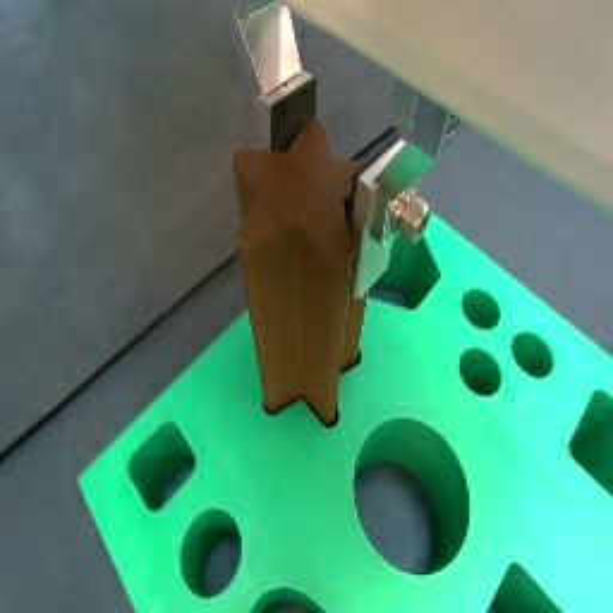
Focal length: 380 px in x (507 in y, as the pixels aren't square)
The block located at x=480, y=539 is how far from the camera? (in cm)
about 16.5 cm
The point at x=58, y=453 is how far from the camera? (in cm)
about 23.5 cm
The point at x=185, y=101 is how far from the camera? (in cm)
about 27.2 cm
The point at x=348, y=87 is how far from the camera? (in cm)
about 36.0 cm
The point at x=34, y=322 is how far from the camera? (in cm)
about 23.5 cm
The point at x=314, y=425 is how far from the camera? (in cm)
about 19.0 cm
